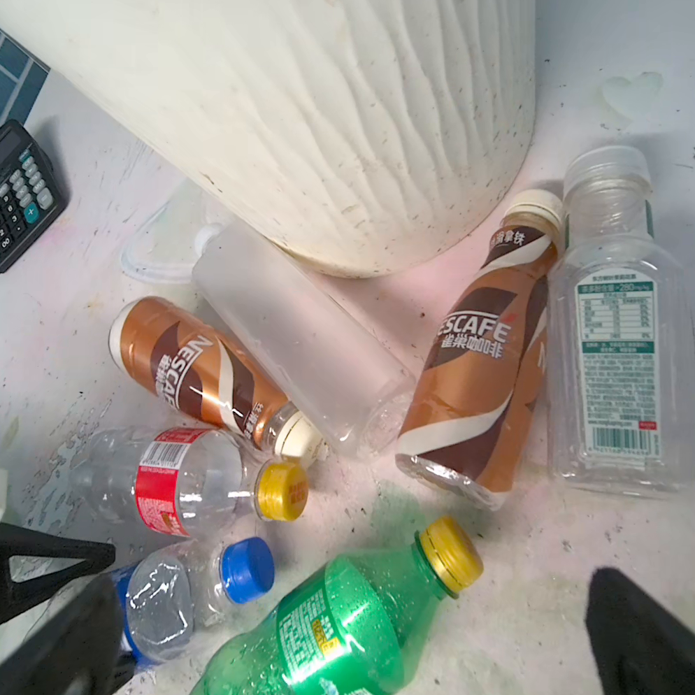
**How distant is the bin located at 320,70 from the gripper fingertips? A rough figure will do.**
16 cm

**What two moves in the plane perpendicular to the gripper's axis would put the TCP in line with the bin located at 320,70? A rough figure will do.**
left by 1 cm, up by 9 cm

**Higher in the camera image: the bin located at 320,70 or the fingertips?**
the bin located at 320,70

